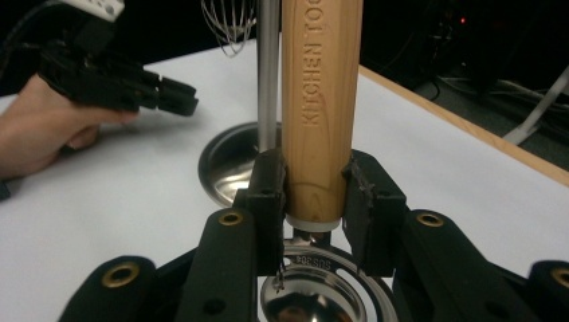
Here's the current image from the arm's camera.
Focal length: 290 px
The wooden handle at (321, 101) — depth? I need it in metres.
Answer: 0.086 metres.
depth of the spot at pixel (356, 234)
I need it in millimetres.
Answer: 84 millimetres.
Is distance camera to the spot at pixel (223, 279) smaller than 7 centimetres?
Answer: Yes.
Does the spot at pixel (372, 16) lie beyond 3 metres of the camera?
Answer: No.
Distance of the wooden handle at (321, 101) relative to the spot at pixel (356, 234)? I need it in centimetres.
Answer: 4.0 centimetres.
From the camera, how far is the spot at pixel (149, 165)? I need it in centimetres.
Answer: 31.4 centimetres.
